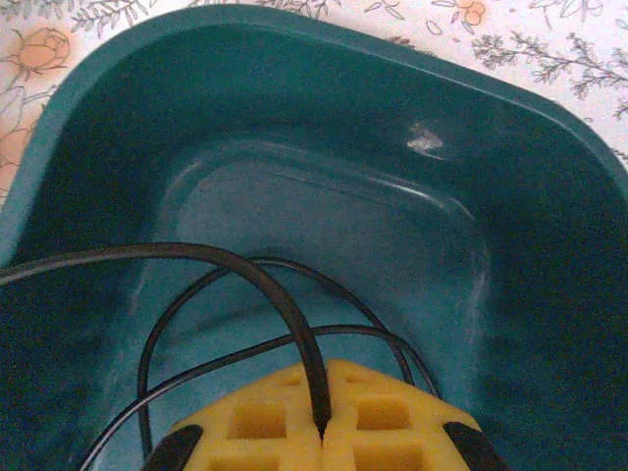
how far apart the spot at x=369, y=230 and the teal tub seen at x=549, y=245
(in m)
0.065 m.

the depth at the spot at x=369, y=230? (in m)
0.158 m.

Please give distance of the spot at x=319, y=187 from the spot at x=295, y=317. (in m)
0.093 m.

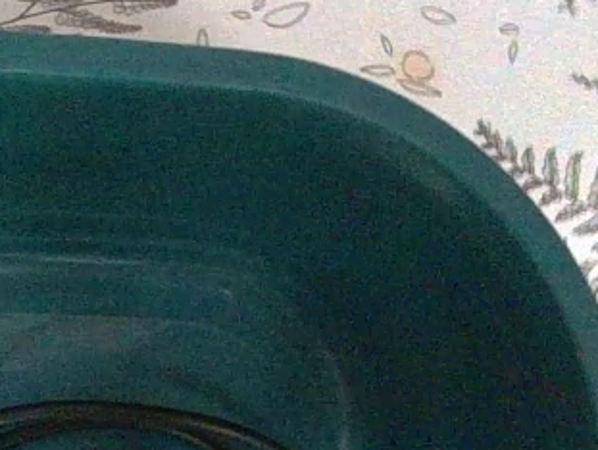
how far apart the spot at x=4, y=124 and the thin black coil seen at x=141, y=414
(in m)
0.064 m.

the depth at the thin black coil seen at x=141, y=414? (in m)
0.137 m.

Please give distance of the teal tray seen at x=543, y=327 from the spot at x=479, y=127. (in m)
0.088 m.

